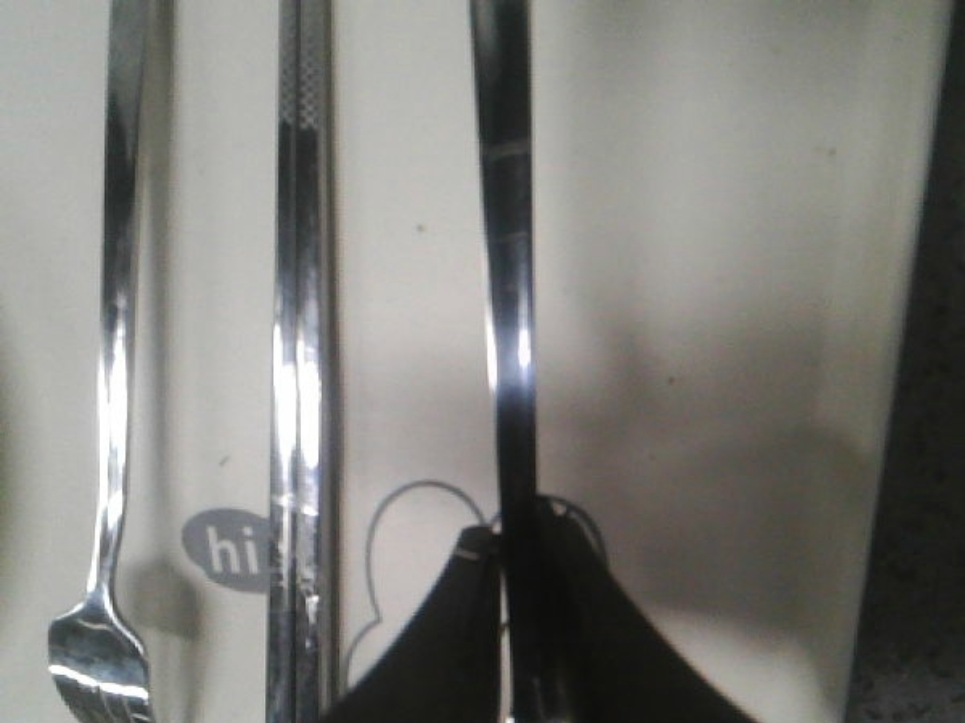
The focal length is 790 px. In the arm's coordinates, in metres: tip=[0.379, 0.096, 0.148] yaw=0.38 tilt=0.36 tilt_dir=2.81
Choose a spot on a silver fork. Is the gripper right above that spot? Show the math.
Silver fork: pixel (98, 657)
Where the gripper would land: (530, 584)
Offset right in the image ~ -0.094 m
Offset up in the image ~ -0.029 m
Image right, in the arm's axes = (cos(yaw), sin(yaw)) = (cos(0.38), sin(0.38)) = (0.929, 0.371)
Image up, in the arm's axes = (-sin(yaw), cos(yaw)) = (-0.371, 0.929)
Move = offset right * image right + offset up * image up = -0.094 * (0.929, 0.371) + (-0.029) * (-0.371, 0.929) = (-0.077, -0.062) m
Goal = tip + move = (0.379, 0.096) + (-0.077, -0.062) = (0.302, 0.034) m
Distance to move = sqrt((-0.077)**2 + (-0.062)**2) = 0.099 m
Lined up (within 0.02 m)? 0.099 >= 0.02, so no
